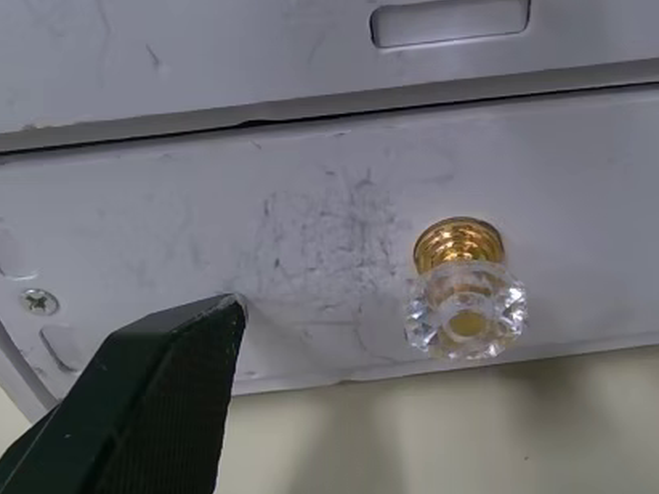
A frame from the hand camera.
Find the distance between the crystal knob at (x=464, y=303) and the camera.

Around 8.2 cm.

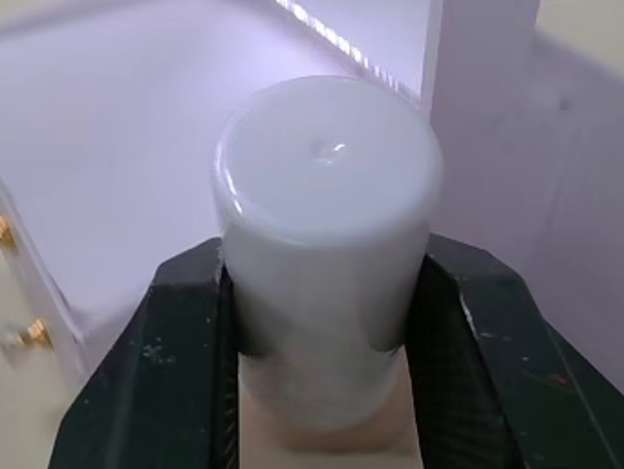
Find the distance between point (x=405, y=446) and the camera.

Around 10.5 cm.

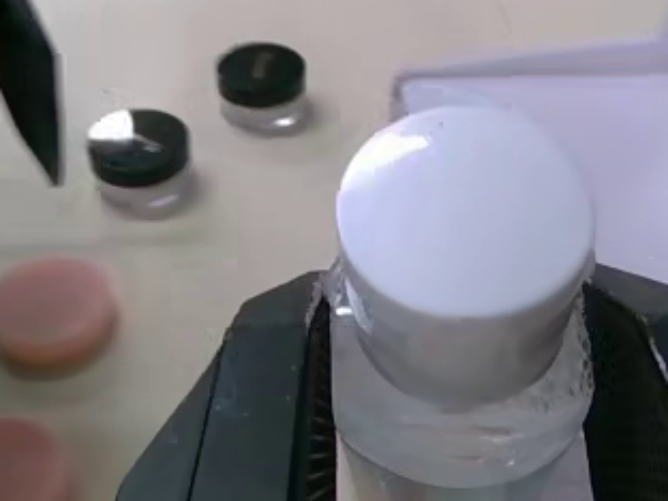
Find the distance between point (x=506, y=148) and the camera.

Around 7.7 cm.

